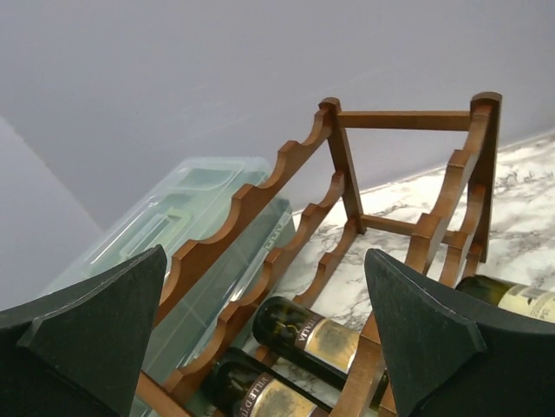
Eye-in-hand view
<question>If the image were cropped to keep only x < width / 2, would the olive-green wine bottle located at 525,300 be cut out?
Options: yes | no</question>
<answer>yes</answer>
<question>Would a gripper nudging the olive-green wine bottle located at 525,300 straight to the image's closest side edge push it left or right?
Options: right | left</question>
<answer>right</answer>
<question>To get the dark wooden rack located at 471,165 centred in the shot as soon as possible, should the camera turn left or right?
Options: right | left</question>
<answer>right</answer>
